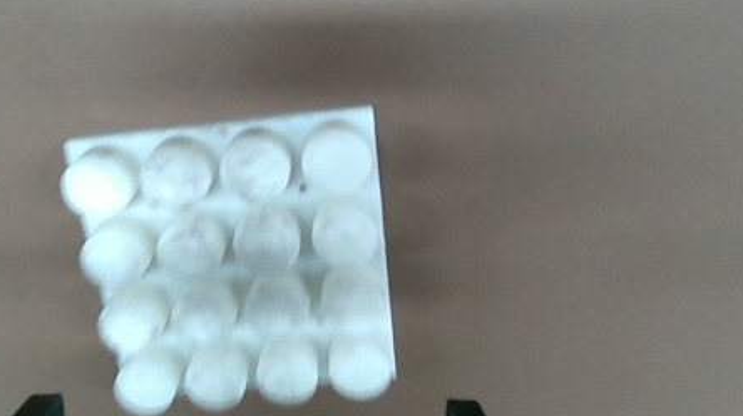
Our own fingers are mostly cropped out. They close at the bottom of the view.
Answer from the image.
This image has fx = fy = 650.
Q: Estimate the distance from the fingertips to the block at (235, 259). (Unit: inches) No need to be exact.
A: 5 inches
